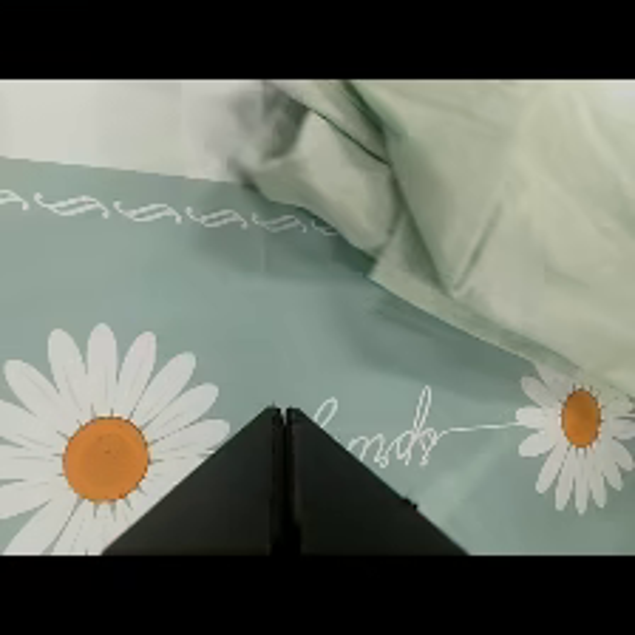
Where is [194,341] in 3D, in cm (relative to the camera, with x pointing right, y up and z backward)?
(-4.9, -0.6, -32.7)

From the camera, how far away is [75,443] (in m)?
0.297

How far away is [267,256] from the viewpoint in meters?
0.349

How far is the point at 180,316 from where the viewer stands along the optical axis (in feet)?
1.064

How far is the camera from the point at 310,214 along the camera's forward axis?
36.3 cm

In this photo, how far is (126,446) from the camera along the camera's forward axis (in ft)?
1.009

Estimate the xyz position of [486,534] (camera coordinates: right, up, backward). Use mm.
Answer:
(114, -123, -406)

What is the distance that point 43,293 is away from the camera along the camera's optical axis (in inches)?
11.62

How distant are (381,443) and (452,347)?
0.075 meters

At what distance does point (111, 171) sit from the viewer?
0.313 metres

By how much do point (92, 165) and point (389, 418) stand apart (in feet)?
0.664

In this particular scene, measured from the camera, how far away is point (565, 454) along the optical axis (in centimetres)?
44.4

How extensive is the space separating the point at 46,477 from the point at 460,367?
0.781ft

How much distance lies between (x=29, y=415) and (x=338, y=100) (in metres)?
0.222

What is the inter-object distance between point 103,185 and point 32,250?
0.044 meters

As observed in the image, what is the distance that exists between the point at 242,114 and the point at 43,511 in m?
0.211

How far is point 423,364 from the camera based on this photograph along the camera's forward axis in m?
0.393

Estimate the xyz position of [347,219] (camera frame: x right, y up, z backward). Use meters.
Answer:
(0.027, 0.058, -0.362)
